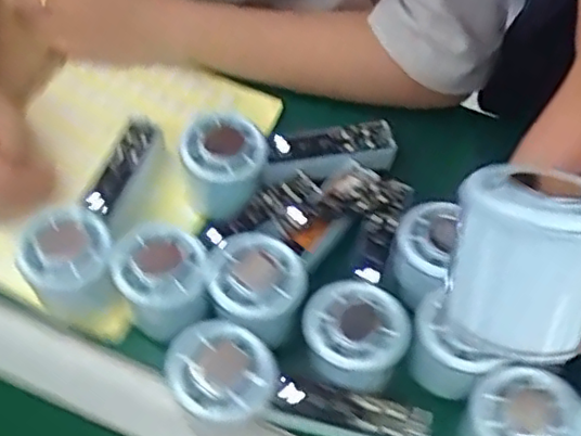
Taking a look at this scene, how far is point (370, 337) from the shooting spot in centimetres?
39.8

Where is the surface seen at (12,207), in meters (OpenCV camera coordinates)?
(-0.194, -0.006, 0.495)

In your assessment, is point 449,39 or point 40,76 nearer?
point 449,39

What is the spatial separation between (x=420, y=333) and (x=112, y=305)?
0.205m

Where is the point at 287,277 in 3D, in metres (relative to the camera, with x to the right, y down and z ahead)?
(-0.001, 0.037, 0.420)

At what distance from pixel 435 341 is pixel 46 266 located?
24.0 centimetres

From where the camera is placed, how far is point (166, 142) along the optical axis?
52.7cm

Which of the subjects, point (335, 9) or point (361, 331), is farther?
point (335, 9)

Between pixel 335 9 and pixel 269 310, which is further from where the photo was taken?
pixel 335 9

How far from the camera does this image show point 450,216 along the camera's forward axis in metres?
0.447

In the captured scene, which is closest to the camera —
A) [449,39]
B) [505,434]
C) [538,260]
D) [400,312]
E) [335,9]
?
[538,260]

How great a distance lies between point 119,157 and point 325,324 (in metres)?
0.199

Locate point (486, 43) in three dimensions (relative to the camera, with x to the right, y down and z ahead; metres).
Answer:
(0.140, -0.123, 0.488)

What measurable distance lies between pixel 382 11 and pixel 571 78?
224 millimetres

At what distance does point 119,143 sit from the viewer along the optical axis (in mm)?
502

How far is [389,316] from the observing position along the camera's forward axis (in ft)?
1.337

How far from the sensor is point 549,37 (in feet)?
1.732

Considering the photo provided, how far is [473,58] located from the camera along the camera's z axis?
48.9cm

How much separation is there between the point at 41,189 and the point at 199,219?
11.2 centimetres

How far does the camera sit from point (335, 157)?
1.634 feet

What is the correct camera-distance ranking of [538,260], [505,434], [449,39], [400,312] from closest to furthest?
1. [538,260]
2. [505,434]
3. [400,312]
4. [449,39]

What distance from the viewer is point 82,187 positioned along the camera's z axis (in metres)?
0.480

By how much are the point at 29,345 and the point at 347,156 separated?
361mm
